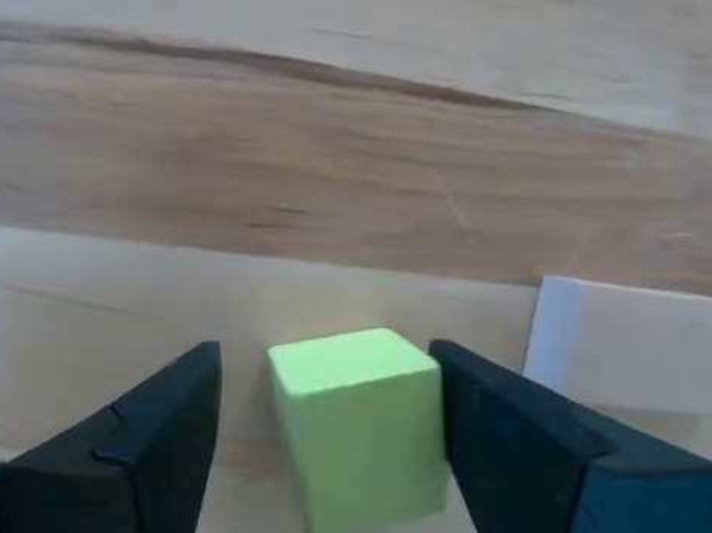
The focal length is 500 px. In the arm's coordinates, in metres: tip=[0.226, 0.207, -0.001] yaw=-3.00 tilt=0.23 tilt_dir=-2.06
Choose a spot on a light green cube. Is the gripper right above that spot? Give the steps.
Light green cube: at (358, 381)
Where the gripper would land: (331, 360)
Gap right in the picture ≈ 0.000 m
Gap up in the picture ≈ 0.002 m
Picture right, in the arm's axes = (cos(yaw), sin(yaw)) = (cos(-3.00), sin(-3.00)) = (-0.990, -0.141)
Picture up, in the arm's axes = (-sin(yaw), cos(yaw)) = (0.141, -0.990)
Move = gap right × picture right + gap up × picture up = 0.000 × (-0.990, -0.141) + 0.002 × (0.141, -0.990) = (0.000, -0.002) m
Goal = tip + move = (0.226, 0.207) + (0.000, -0.002) = (0.226, 0.205) m
Distance to move = √(0.000² + (-0.002)²) = 0.002 m
Lined up (within 0.02 m)? 0.002 < 0.02, so yes
